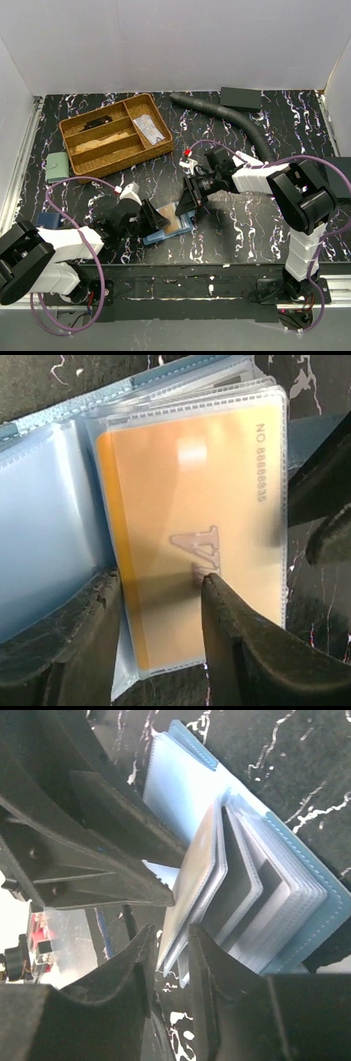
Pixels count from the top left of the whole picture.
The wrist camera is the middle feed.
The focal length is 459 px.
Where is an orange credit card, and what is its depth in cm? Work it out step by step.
Position in the image: (192, 502)
Edge pixels: (114, 544), (284, 512)
Apparent size = sqrt((284 - 114)^2 + (544 - 512)^2) = 173 px
True size ≈ 5.6 cm
Distance from the camera = focal length * true size / apparent size = 459 * 5.6 / 173 = 14.9 cm
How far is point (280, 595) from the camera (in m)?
0.163
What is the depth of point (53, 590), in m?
0.126
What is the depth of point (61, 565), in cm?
12.6
